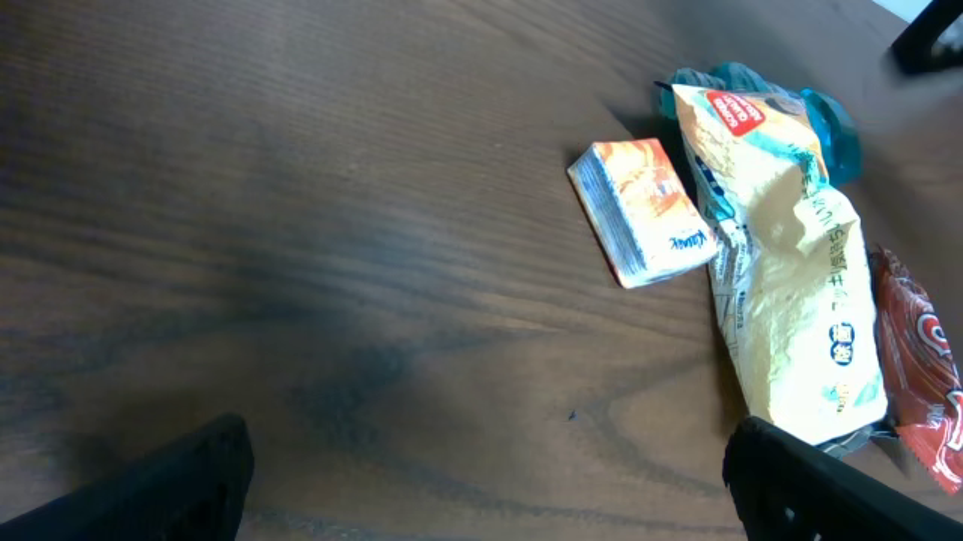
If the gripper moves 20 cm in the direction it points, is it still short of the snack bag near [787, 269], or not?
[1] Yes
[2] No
[2]
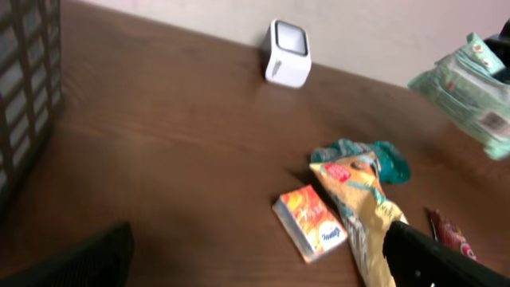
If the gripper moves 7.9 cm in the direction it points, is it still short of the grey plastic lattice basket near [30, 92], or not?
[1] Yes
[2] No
[1]
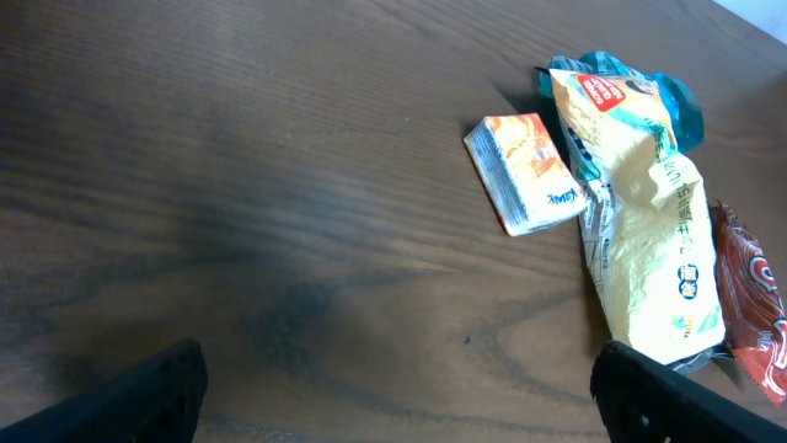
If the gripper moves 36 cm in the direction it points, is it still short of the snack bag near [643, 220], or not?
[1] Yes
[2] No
[2]
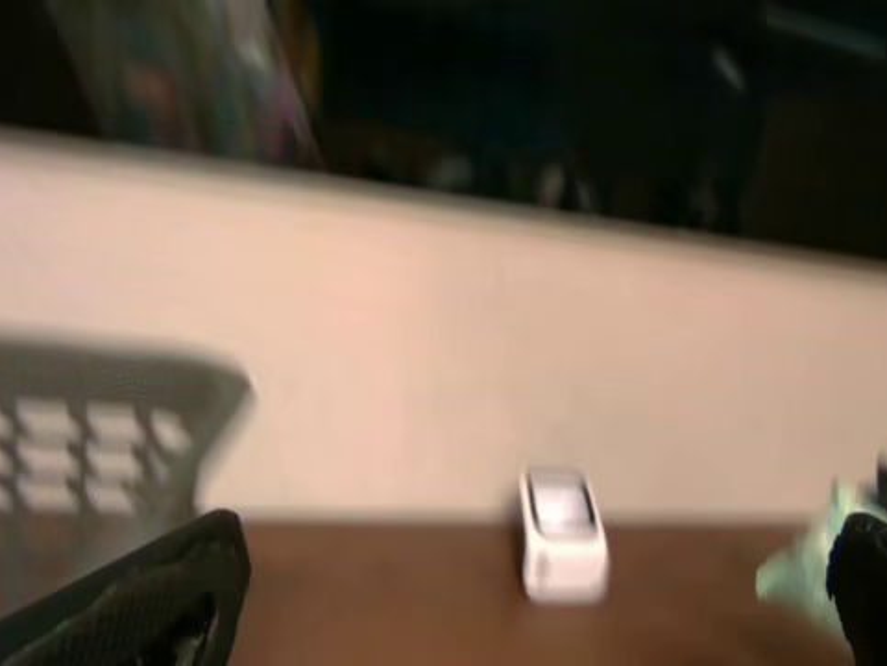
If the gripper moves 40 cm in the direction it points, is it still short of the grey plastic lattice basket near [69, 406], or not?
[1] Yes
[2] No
[2]
